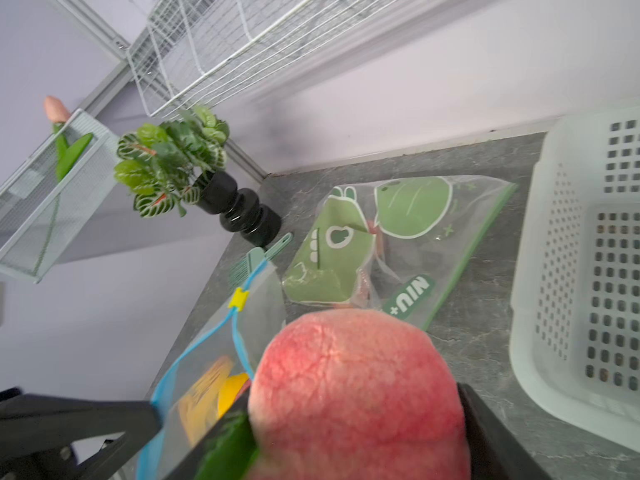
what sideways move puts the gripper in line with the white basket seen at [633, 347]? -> 24.7 centimetres right
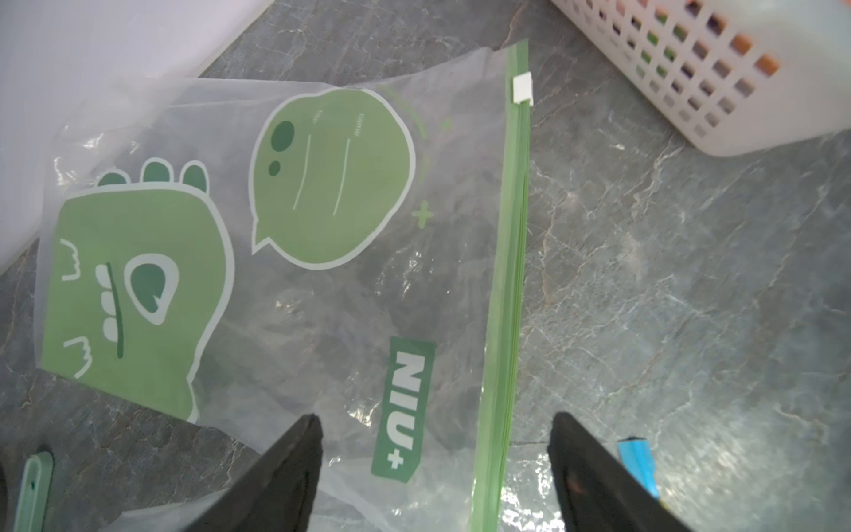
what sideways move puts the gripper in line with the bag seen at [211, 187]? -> 15.9 centimetres left
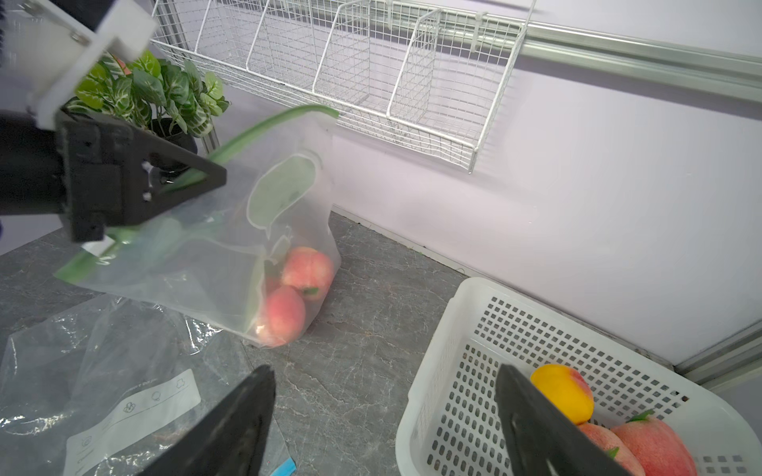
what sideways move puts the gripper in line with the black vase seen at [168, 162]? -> 15.2 centimetres left
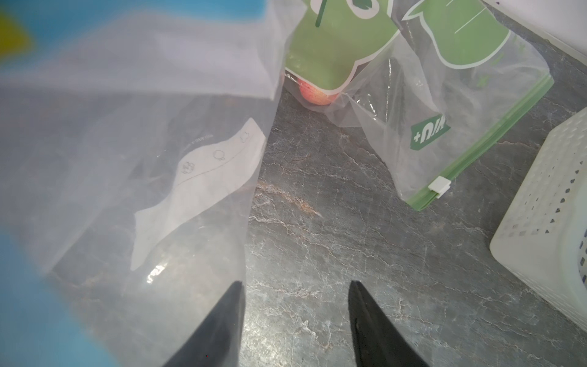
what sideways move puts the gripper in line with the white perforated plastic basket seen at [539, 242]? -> 22.2 centimetres right
